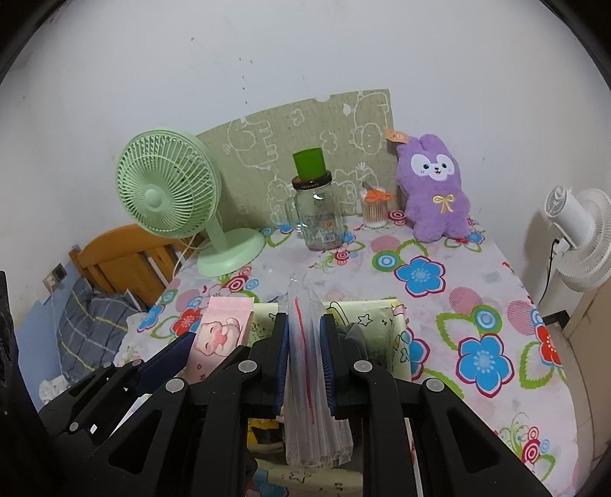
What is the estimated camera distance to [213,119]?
44.8cm

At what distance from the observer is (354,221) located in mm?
520

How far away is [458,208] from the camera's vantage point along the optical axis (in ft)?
1.165

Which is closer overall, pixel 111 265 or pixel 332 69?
pixel 332 69

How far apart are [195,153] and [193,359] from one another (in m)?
0.305

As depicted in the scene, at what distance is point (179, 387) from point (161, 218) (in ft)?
1.231

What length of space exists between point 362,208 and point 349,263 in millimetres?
138

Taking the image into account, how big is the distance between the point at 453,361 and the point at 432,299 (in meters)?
0.102

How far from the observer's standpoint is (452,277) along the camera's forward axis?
0.312 m

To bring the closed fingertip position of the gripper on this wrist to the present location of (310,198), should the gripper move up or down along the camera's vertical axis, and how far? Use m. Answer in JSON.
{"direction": "up", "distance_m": 0.145}

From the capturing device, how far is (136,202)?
0.338m

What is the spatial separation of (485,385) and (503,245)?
0.557 metres

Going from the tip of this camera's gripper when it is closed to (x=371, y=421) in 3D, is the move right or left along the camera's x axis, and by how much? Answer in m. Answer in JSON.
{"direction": "right", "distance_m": 0.018}

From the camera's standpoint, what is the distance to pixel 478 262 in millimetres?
318

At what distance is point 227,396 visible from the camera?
0.063 m

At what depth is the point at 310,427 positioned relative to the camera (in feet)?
0.306

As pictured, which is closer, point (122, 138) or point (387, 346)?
point (387, 346)

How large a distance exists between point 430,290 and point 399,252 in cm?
10.4

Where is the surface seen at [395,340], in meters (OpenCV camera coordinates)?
(0.072, 0.061, 0.166)

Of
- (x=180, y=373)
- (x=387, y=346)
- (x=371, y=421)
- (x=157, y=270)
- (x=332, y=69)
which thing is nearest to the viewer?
(x=371, y=421)

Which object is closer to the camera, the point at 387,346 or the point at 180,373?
the point at 180,373

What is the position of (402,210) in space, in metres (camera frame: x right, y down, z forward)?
(0.235, -0.123, 0.515)

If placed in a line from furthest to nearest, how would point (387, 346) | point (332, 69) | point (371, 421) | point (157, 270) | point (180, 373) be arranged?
point (157, 270)
point (332, 69)
point (387, 346)
point (180, 373)
point (371, 421)

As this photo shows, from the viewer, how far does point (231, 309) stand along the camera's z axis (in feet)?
0.487

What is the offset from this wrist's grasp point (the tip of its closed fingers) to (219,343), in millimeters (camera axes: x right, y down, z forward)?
(-54, 14, 4)

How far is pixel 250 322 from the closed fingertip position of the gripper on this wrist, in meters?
0.038

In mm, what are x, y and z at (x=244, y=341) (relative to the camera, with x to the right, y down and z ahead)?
(-36, 49, 136)
